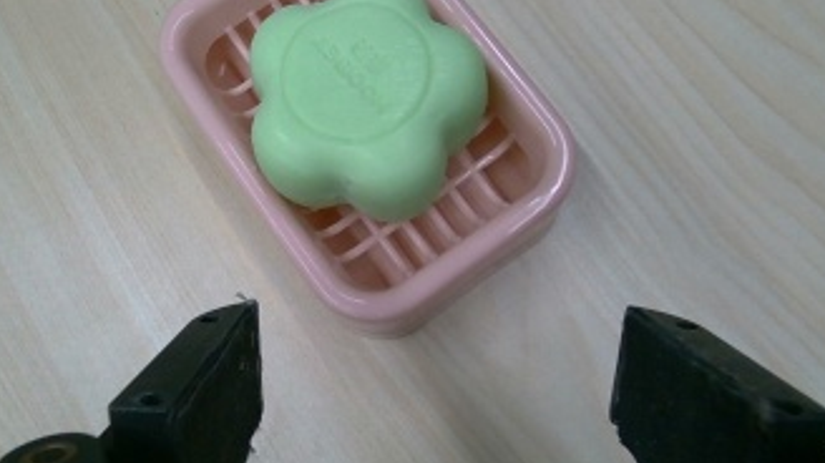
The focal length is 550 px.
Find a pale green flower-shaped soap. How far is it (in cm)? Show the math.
Position in the image: (368, 74)
Edge pixels: (262, 108), (484, 108)
Size in the image = 484 - 262 = 222 px
Physical size ≈ 5.8 cm
Distance from the camera = focal length × physical size / size in the image = 550 × 5.8 / 222 = 14.4 cm
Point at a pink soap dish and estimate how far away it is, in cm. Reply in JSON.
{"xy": [386, 270], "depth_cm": 17.1}
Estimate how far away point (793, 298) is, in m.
0.169
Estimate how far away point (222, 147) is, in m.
0.161
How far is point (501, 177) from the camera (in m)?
0.170
